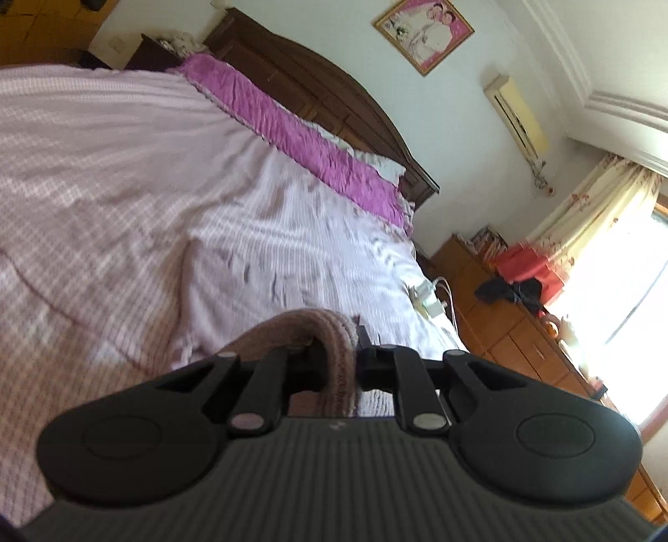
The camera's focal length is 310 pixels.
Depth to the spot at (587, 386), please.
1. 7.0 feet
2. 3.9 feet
2.
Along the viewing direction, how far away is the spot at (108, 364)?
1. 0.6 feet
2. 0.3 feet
1.
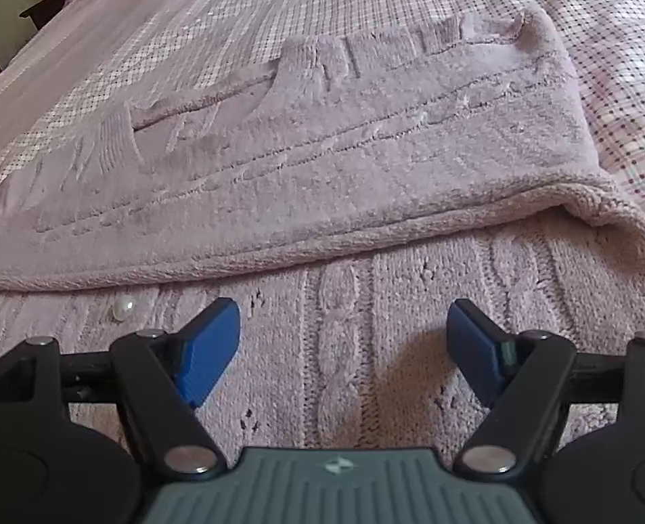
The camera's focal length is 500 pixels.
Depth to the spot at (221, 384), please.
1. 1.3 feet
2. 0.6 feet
2.
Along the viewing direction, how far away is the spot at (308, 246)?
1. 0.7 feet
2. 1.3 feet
1.
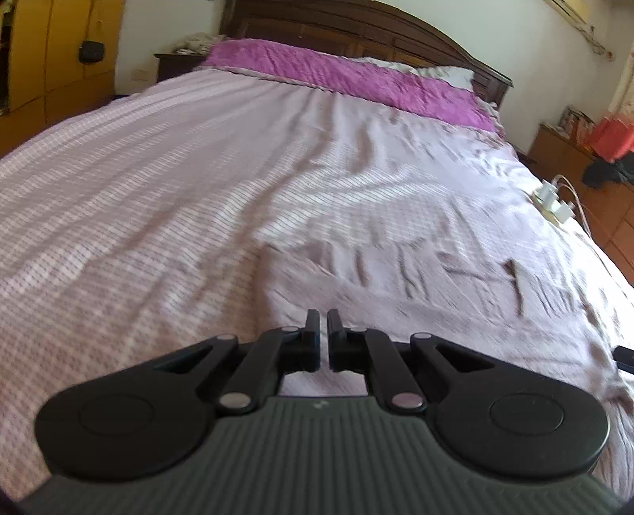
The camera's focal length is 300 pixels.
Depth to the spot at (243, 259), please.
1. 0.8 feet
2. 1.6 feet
1.
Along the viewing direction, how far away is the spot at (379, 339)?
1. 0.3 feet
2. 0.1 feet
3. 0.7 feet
1.
